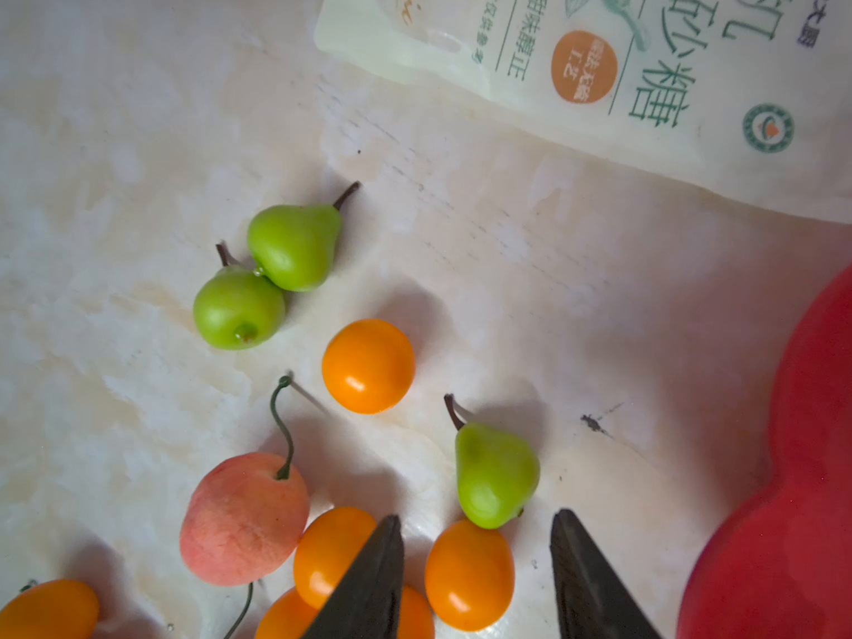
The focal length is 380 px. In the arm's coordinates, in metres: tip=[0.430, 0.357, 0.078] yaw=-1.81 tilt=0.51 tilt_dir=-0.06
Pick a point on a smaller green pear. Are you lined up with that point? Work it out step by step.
Smaller green pear: pixel (496, 456)
Spot straight below the gripper: (483, 480)
Offset right in the picture ≈ 0.005 m
Offset up in the picture ≈ 0.006 m
Picture right, in the arm's axes = (cos(yaw), sin(yaw)) = (cos(-1.81), sin(-1.81)) = (-0.237, -0.972)
Picture up, in the arm's axes = (-sin(yaw), cos(yaw)) = (0.972, -0.237)
Move = offset right · picture right + offset up · picture up = 0.005 · (-0.237, -0.972) + 0.006 · (0.972, -0.237) = (0.005, -0.006) m
New position = tip + move = (0.430, 0.357) + (0.005, -0.006) = (0.435, 0.351) m
Distance to move = √(0.005² + (-0.006)²) = 0.008 m
Lined up (within 0.02 m)? 0.008 < 0.02, so yes
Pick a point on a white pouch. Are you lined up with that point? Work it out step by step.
White pouch: pixel (734, 96)
Spot straight below the gripper: (483, 480)
Offset right in the picture ≈ 0.090 m
Offset up in the picture ≈ 0.126 m
Picture right, in the arm's axes = (cos(yaw), sin(yaw)) = (cos(-1.81), sin(-1.81)) = (-0.237, -0.972)
Picture up, in the arm's axes = (-sin(yaw), cos(yaw)) = (0.972, -0.237)
Move = offset right · picture right + offset up · picture up = 0.090 · (-0.237, -0.972) + 0.126 · (0.972, -0.237) = (0.101, -0.117) m
New position = tip + move = (0.430, 0.357) + (0.101, -0.117) = (0.531, 0.240) m
Distance to move = √(0.101² + (-0.117)²) = 0.155 m
Lined up (within 0.02 m)? 0.155 ≥ 0.02, so no
